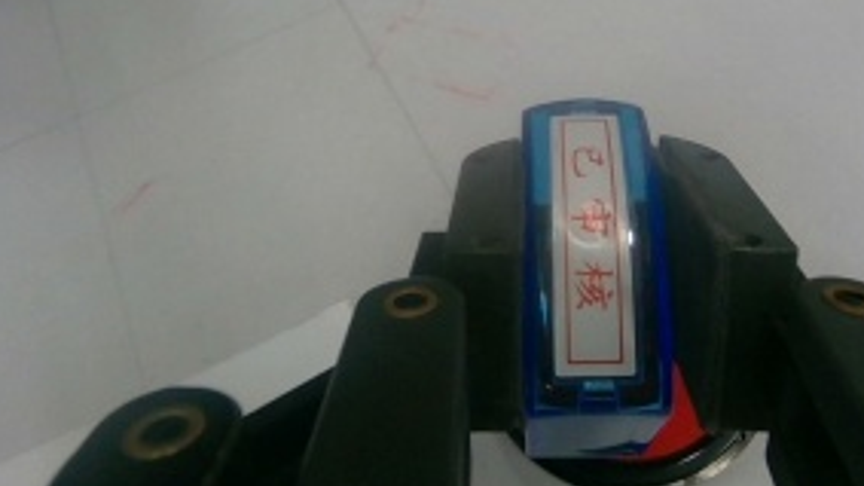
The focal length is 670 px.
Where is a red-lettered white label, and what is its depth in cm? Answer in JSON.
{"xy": [590, 294], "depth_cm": 8.5}
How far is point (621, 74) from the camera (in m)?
0.21
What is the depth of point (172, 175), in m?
0.20
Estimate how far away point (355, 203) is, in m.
0.19
